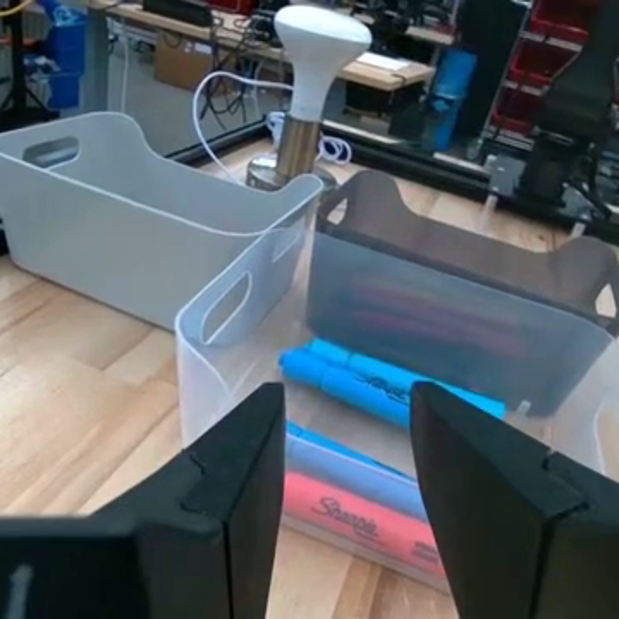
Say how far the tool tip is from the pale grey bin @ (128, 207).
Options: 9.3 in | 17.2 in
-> 9.3 in
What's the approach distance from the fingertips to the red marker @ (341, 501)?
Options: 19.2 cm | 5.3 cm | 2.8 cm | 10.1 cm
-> 10.1 cm
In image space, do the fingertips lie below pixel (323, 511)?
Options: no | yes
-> no
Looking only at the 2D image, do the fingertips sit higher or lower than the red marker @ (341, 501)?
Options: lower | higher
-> higher
